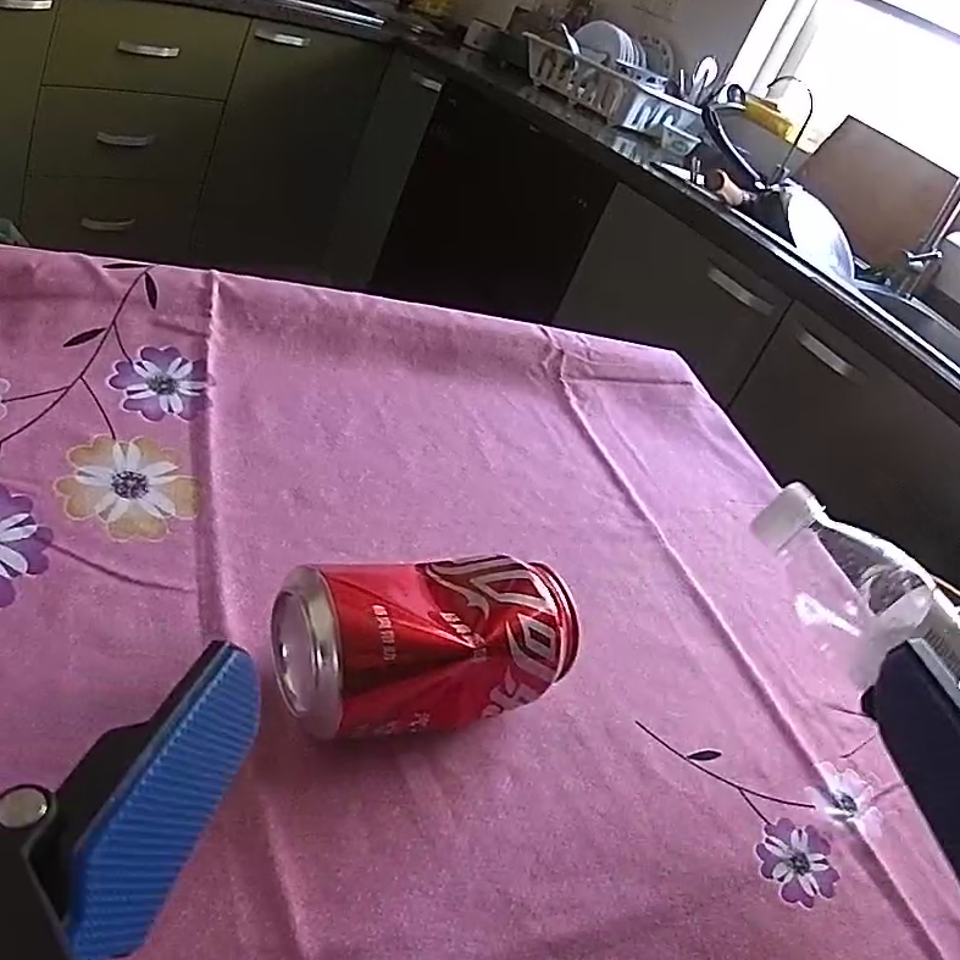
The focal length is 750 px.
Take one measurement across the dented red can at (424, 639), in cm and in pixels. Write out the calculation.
Physical size ≈ 6.3 cm
Endpoints: (420, 563), (430, 730)
Size in the image = √((430 − 420)² + (730 − 563)²) = 167 px
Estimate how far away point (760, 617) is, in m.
0.45
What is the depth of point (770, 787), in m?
0.33
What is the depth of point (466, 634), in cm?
26.2
